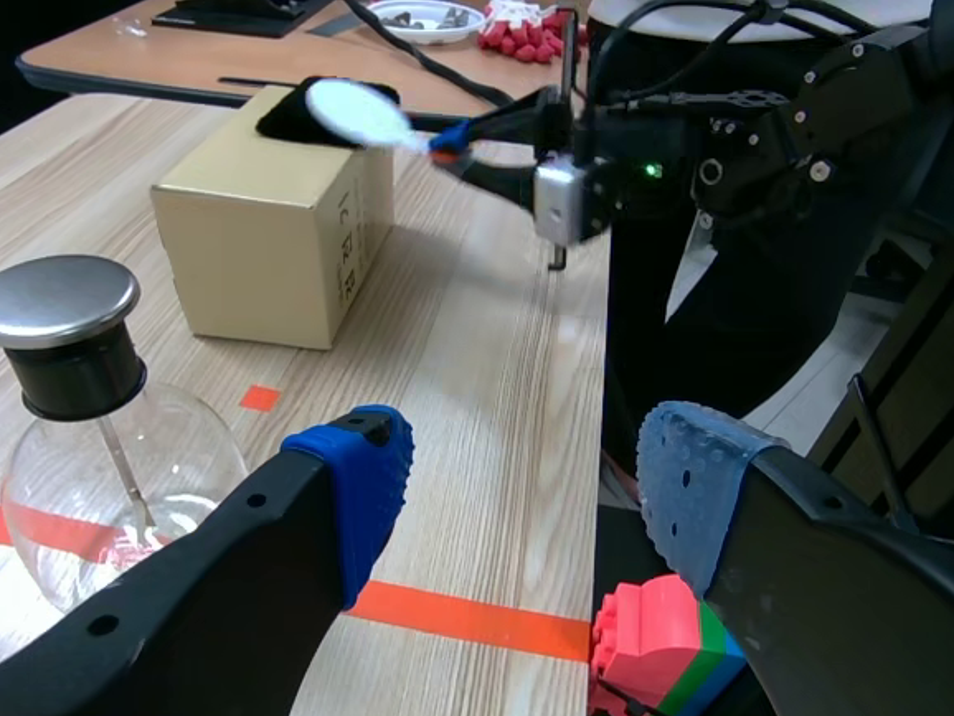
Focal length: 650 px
Destination is the electroscope. Moving the cardboard box at (264,221) there: closer to the camera or farther from the camera? Answer in JSON.
Answer:
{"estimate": "closer"}
Tell me which way the cardboard box at (264,221) should move sideways to be centred in the frame. Answer in JSON.
Answer:
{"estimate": "right"}
Which way, left or right, should the coloured toy block at (659,650) be dragged across the image to reach the cardboard box at (264,221)? Answer in JSON.
Answer:
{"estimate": "left"}
Across the image, toward the electroscope, which way does the cardboard box at (264,221) need to go? Left or right? Answer in JSON.
Answer:
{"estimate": "left"}
